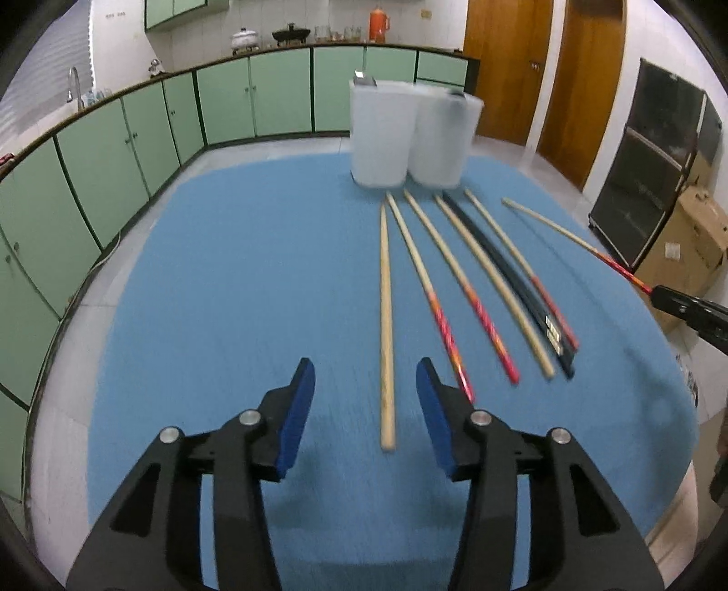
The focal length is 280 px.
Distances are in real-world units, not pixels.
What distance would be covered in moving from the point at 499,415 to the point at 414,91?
0.296m

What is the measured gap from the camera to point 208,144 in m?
1.836

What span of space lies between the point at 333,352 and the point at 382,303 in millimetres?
51

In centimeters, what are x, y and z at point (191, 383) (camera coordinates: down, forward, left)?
(5.6, 15.4, 11.5)

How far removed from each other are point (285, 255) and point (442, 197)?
0.654 ft

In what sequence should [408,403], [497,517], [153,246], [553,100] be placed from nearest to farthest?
1. [497,517]
2. [408,403]
3. [153,246]
4. [553,100]

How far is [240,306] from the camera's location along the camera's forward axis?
7.76 inches

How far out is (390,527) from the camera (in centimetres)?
10.8

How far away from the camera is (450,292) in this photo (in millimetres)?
214

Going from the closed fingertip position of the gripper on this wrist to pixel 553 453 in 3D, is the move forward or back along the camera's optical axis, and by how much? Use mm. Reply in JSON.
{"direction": "back", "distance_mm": 73}

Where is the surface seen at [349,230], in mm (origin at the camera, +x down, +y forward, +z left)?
(-65, 260, 16)

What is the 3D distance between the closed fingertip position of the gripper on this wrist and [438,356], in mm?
66

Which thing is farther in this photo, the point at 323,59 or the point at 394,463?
the point at 323,59

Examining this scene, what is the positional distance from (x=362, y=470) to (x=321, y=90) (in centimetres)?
221.0

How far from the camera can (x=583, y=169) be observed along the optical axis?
174.6 centimetres

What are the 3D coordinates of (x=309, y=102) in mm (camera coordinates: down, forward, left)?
(-1461, 1684, 418)

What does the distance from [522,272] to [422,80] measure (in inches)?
80.80

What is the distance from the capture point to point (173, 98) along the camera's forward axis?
1.200m

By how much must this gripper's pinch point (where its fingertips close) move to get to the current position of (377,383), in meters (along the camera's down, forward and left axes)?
(0.017, 0.033, -0.007)

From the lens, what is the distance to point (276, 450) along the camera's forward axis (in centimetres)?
6.7

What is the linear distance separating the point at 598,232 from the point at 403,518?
1.938 meters

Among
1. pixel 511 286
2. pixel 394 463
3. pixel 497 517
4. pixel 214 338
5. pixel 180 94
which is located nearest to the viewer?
pixel 497 517

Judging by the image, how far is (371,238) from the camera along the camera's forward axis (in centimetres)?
25.3

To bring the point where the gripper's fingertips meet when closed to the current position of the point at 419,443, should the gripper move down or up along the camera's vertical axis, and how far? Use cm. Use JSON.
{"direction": "down", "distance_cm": 4.6}

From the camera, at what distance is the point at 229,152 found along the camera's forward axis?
1776 mm

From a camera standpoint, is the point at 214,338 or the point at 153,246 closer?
the point at 214,338

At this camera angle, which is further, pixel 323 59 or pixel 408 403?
pixel 323 59
